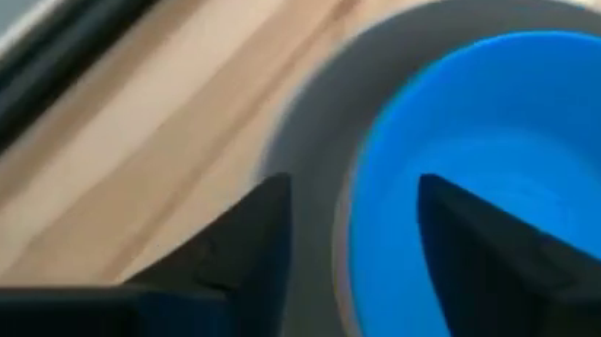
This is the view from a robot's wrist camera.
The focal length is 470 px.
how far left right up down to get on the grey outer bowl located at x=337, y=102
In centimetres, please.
Left 0.4 cm, up 1.3 cm
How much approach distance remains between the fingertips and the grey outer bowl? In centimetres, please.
Around 3.1 cm
